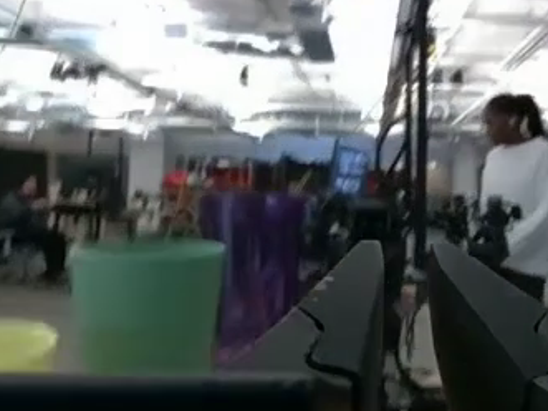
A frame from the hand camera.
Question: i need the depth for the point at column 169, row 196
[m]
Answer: Estimated at 5.39 metres.

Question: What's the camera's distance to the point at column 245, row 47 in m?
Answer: Its depth is about 5.18 metres.

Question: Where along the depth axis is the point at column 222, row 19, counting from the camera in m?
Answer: Approximately 4.82 metres.

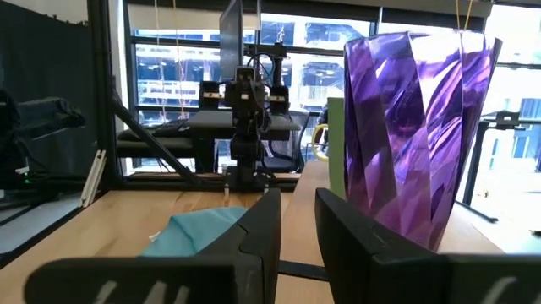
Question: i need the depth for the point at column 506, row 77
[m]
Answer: Estimated at 3.43 metres.

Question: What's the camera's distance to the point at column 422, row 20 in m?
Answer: Its depth is about 3.78 metres.

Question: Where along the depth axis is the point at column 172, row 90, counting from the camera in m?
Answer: Approximately 3.62 metres.

